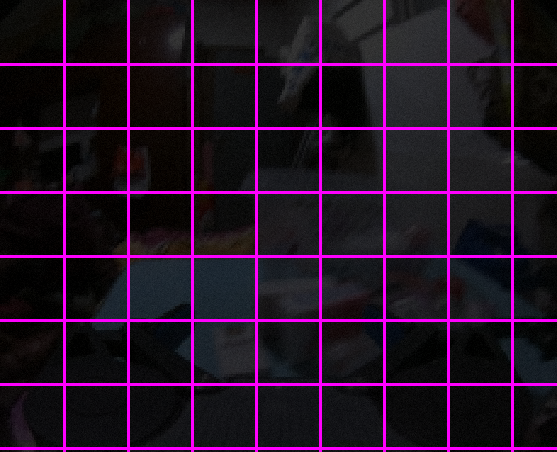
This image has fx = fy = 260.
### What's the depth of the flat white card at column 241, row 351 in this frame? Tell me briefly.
The camera is 182 millimeters from the flat white card at column 241, row 351.

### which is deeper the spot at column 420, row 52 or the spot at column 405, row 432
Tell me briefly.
Looks like the spot at column 420, row 52.

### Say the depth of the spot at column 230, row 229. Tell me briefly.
The camera is 2721 millimeters from the spot at column 230, row 229.

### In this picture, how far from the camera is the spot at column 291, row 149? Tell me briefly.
The camera is 2623 millimeters from the spot at column 291, row 149.

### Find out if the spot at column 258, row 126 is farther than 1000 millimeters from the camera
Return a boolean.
true

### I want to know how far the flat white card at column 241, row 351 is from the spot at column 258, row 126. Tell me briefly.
Roughly 2646 millimeters in a straight line.

